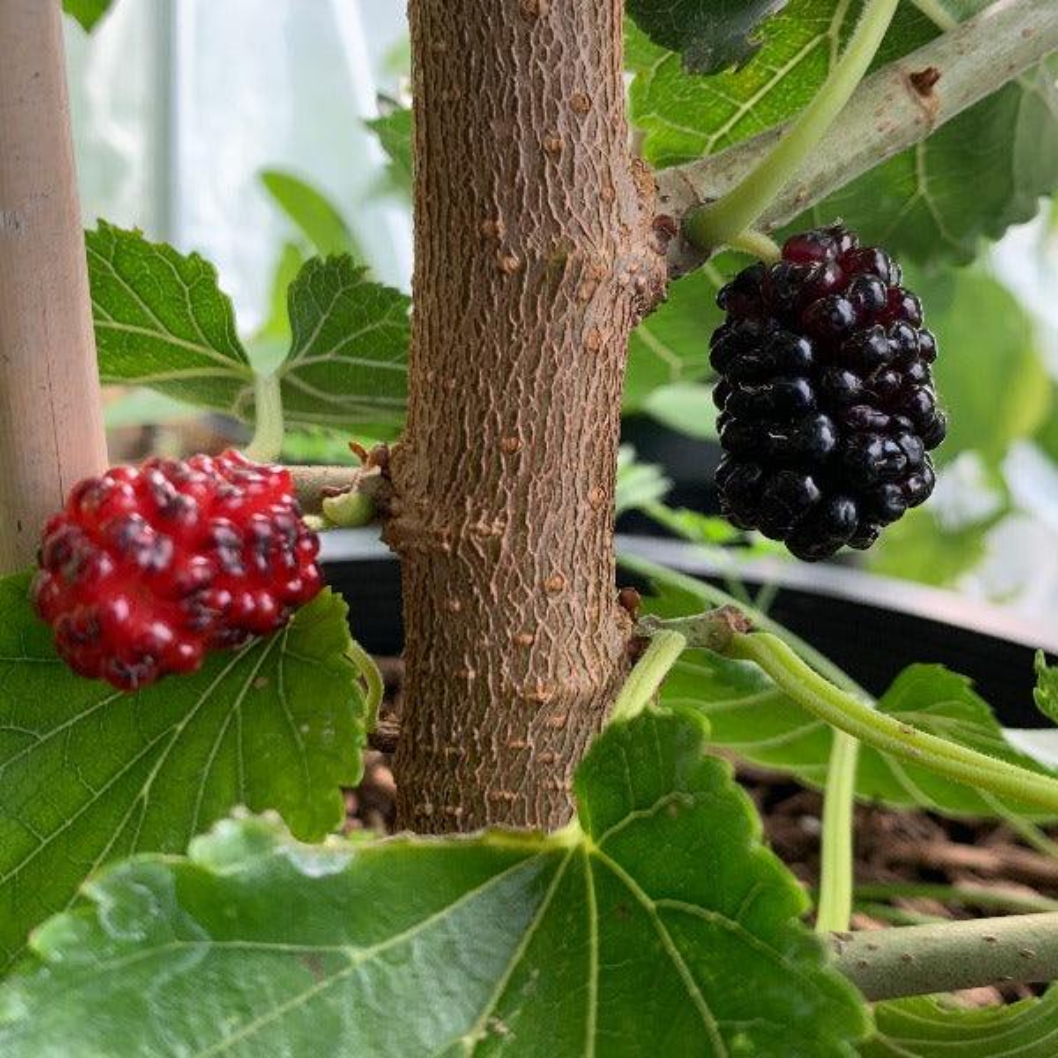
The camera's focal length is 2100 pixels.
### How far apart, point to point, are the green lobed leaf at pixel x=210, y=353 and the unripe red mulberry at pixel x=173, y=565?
About 47 mm.

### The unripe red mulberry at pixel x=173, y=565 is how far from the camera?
About 148 mm.

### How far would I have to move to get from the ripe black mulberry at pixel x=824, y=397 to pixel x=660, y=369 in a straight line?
About 77 mm.

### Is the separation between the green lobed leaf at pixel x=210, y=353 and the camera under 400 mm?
Yes.

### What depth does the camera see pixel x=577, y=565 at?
About 155 mm.

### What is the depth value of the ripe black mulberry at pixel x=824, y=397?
About 163 mm.

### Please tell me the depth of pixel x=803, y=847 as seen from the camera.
About 248 mm.

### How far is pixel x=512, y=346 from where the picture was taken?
About 151 mm.

